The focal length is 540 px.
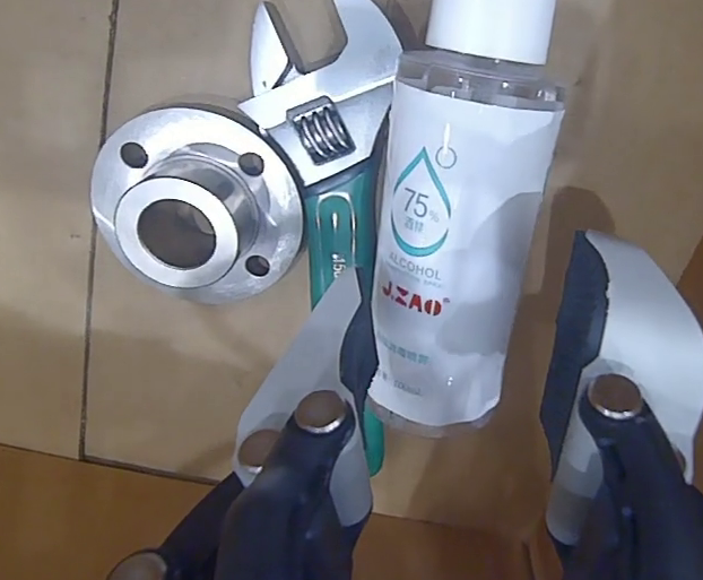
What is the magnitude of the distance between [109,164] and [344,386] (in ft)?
0.327

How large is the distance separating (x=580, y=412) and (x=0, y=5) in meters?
0.163

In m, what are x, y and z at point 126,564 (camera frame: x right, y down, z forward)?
(-0.030, 0.037, 0.080)

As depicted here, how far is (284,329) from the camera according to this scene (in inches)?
7.19

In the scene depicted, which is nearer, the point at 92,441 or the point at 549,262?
the point at 549,262

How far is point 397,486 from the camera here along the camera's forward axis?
21.0cm

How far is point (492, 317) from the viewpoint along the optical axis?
0.425 feet

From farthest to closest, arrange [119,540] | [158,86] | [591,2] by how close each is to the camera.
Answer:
[119,540], [158,86], [591,2]

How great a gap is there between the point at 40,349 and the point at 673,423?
0.188 metres

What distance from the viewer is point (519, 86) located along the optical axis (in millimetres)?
107

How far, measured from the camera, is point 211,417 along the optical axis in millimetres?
202

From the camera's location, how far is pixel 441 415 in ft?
0.457

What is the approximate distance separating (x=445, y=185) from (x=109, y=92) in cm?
9.4

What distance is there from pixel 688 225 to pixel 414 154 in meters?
0.094

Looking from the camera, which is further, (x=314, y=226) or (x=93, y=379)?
(x=93, y=379)

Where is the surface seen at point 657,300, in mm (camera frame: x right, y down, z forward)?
(55, 2, 91)

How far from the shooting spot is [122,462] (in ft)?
0.705

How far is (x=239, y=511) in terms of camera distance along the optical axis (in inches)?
3.15

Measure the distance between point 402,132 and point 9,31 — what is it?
103 mm

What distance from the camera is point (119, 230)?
0.511 feet

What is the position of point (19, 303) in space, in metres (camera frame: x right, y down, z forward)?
(-0.100, 0.004, 0.186)

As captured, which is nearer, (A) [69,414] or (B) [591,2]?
(B) [591,2]

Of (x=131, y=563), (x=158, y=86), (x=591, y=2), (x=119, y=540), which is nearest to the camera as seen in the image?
(x=131, y=563)
